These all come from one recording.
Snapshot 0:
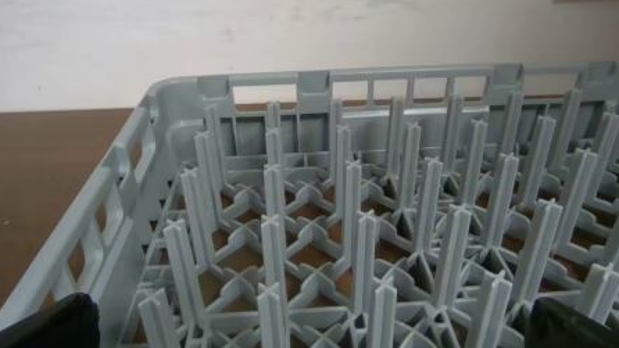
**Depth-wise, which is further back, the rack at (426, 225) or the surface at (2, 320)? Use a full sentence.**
Checking the rack at (426, 225) against the surface at (2, 320), the farther from the camera turns out to be the rack at (426, 225).

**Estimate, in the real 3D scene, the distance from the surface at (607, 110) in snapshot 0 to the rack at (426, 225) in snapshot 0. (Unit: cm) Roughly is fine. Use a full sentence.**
distance from the surface at (607, 110) in snapshot 0 to the rack at (426, 225) in snapshot 0 is roughly 27 centimeters

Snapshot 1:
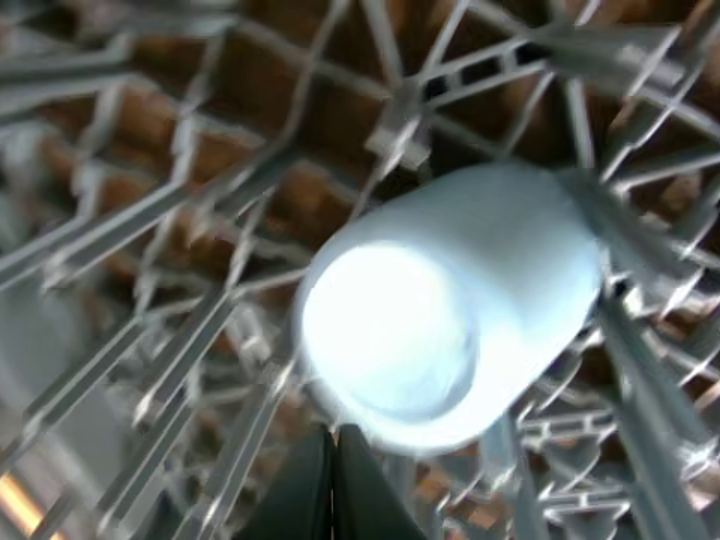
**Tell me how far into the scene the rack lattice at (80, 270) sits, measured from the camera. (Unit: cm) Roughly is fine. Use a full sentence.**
The rack lattice at (80, 270) is at a depth of 15 centimeters.

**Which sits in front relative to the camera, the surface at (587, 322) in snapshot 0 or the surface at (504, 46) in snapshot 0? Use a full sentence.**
In the comparison between the surface at (587, 322) in snapshot 0 and the surface at (504, 46) in snapshot 0, the closer to the camera is the surface at (587, 322) in snapshot 0.

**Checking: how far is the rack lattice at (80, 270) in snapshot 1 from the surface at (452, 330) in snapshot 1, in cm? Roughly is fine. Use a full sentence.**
Going straight from the rack lattice at (80, 270) in snapshot 1 to the surface at (452, 330) in snapshot 1 covers 12 centimeters.

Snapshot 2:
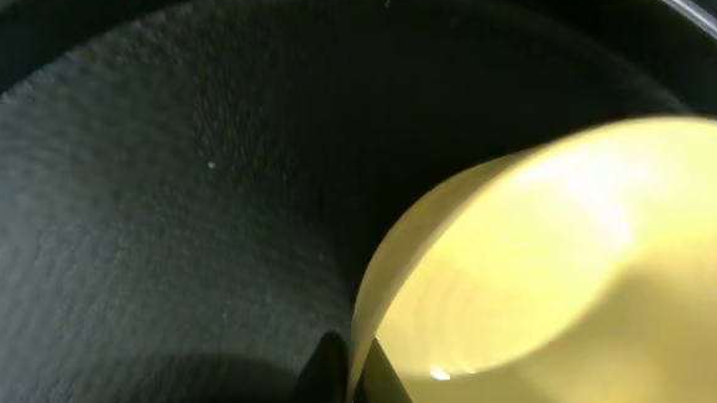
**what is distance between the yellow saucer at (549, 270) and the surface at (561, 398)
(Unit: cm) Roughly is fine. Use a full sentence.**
A string stretched from the yellow saucer at (549, 270) to the surface at (561, 398) would measure 4 centimeters.

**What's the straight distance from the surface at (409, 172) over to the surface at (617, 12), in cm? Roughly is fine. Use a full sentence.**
The distance of the surface at (409, 172) from the surface at (617, 12) is about 7 centimeters.

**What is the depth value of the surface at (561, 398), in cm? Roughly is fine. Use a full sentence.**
The surface at (561, 398) is at a depth of 13 centimeters.

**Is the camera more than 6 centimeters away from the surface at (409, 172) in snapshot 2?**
Yep

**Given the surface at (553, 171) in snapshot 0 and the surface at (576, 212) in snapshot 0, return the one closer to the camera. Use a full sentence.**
Comparing the surface at (553, 171) in snapshot 0 and the surface at (576, 212) in snapshot 0, the smaller distance from the camera belongs to the surface at (576, 212) in snapshot 0.

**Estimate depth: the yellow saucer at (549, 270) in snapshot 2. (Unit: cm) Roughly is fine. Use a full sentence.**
The distance between the lens and the yellow saucer at (549, 270) in snapshot 2 is 12 centimeters.

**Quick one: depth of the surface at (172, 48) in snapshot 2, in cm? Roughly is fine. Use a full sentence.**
Relative to the camera, the surface at (172, 48) in snapshot 2 sits at a depth of 11 centimeters.

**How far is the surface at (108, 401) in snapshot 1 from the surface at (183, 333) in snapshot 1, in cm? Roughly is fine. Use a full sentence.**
The real-world distance between the surface at (108, 401) in snapshot 1 and the surface at (183, 333) in snapshot 1 is approximately 11 centimeters.

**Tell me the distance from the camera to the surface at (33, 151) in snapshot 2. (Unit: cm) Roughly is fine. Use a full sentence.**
The camera is separated from the surface at (33, 151) in snapshot 2 by 11 centimeters.

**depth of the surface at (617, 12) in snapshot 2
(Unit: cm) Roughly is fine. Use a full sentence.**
The camera's distance to the surface at (617, 12) in snapshot 2 comes out to 12 centimeters.

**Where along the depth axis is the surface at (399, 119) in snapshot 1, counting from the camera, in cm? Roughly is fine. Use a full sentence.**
The distance from the camera to the surface at (399, 119) in snapshot 1 is 17 centimeters.

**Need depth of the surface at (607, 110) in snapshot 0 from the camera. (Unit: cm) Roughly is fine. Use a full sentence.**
Measured from the camera, the surface at (607, 110) in snapshot 0 is 46 centimeters away.

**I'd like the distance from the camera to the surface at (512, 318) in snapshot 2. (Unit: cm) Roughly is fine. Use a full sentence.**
The depth of the surface at (512, 318) in snapshot 2 is 13 centimeters.

